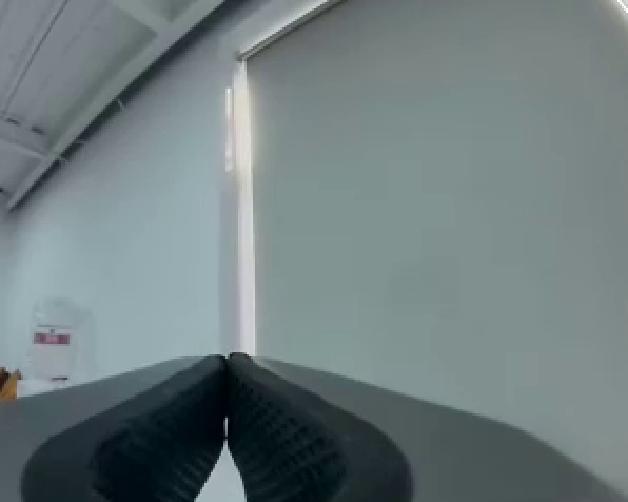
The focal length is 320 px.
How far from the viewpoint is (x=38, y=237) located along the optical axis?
2377 millimetres

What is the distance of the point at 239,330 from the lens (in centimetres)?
116.7

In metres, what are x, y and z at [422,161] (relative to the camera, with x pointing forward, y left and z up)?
(1.036, -0.363, 0.281)

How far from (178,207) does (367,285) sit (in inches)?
35.21

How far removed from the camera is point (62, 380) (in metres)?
1.47

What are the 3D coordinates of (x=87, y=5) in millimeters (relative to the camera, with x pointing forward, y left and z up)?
(1218, 1277, 1459)

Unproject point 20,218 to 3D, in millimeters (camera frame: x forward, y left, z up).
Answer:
(2960, 3709, 290)

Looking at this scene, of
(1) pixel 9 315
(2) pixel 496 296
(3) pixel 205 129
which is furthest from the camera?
(1) pixel 9 315

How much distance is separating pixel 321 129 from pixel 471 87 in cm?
57.0

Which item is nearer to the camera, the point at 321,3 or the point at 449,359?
the point at 449,359

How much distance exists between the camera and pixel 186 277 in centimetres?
124.2

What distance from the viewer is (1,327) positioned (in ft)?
9.10

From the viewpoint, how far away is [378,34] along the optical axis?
1181 mm

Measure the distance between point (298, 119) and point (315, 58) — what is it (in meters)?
0.33

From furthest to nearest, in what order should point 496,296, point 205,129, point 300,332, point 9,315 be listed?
point 9,315 → point 205,129 → point 300,332 → point 496,296

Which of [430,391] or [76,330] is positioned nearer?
[430,391]

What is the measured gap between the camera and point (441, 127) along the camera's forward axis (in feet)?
3.35

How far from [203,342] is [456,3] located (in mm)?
1633

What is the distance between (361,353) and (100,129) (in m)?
2.47

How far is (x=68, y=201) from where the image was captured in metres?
2.10

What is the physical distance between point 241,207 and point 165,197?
1.420 ft

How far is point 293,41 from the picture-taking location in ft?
4.58

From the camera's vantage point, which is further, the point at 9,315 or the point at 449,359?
the point at 9,315
